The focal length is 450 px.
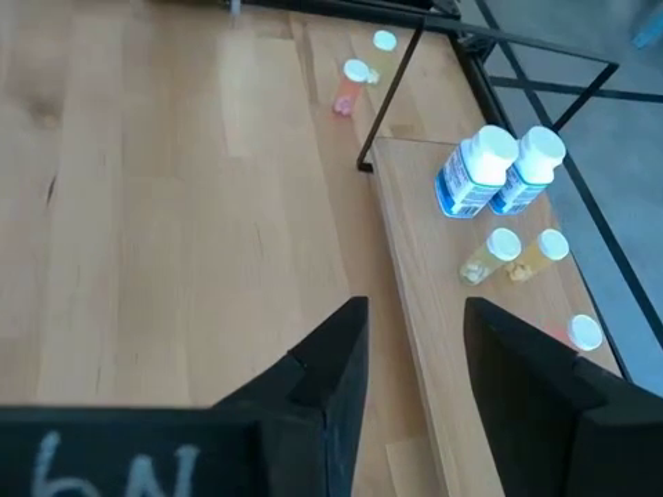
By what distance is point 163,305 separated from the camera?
357 millimetres

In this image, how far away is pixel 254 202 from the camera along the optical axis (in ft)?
1.401

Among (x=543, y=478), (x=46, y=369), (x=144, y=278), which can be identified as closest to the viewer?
(x=543, y=478)

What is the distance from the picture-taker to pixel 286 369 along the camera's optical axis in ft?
0.230

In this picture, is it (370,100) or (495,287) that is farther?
(370,100)

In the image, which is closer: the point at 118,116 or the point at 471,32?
the point at 118,116

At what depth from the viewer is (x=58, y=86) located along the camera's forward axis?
44.1 centimetres

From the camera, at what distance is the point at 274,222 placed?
1.379 feet

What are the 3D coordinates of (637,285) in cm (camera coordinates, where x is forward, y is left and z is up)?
(162.2, -119.4, -14.3)

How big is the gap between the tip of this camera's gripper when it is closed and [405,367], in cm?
28.5

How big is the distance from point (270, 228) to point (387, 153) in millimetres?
136

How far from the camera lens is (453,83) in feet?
1.963

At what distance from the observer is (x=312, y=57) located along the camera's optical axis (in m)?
0.554

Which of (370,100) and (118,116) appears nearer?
(118,116)

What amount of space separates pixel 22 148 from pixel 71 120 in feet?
0.156

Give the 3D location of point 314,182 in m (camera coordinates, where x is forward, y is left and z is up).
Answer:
(0.456, 0.016, 0.067)

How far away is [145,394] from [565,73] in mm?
2668

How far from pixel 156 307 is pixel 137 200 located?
0.102 metres

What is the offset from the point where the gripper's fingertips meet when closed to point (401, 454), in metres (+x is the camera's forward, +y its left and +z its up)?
(0.232, -0.034, -0.142)

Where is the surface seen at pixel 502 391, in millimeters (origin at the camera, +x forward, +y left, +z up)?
(79, -32, -26)

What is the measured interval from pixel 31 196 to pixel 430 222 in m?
0.336

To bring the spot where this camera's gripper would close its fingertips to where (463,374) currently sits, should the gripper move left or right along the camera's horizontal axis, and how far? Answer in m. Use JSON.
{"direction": "right", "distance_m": 0.082}

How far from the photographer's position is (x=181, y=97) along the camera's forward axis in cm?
47.1

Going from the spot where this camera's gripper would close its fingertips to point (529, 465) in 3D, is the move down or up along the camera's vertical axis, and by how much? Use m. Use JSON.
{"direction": "down", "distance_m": 0.018}

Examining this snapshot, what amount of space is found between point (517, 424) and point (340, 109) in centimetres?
47.8

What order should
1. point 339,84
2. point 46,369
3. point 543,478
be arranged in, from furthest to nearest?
point 339,84 > point 46,369 > point 543,478

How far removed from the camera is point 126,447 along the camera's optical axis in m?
0.035
